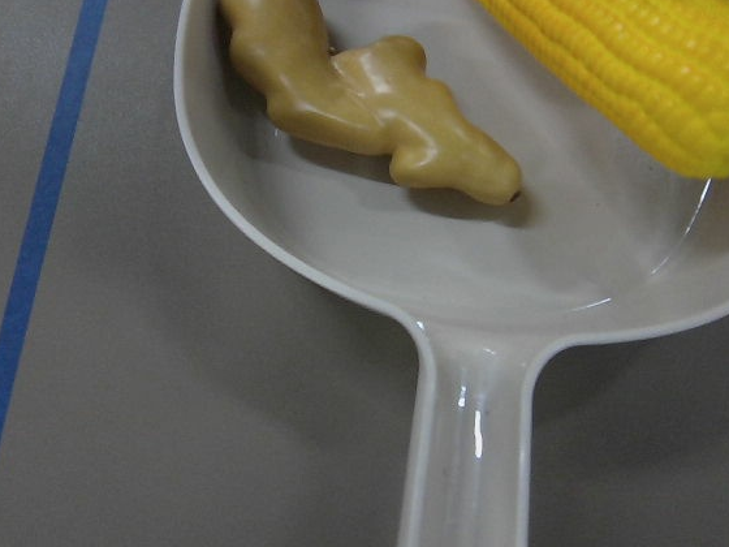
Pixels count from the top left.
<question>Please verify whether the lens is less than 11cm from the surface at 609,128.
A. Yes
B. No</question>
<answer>B</answer>
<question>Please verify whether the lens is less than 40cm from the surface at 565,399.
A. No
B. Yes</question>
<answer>B</answer>
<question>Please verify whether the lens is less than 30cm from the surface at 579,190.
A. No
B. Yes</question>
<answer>B</answer>
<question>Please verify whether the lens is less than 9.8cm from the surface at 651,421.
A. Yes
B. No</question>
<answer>B</answer>
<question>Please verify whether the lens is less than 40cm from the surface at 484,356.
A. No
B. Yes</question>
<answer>B</answer>
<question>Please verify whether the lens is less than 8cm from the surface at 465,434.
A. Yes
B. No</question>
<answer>B</answer>
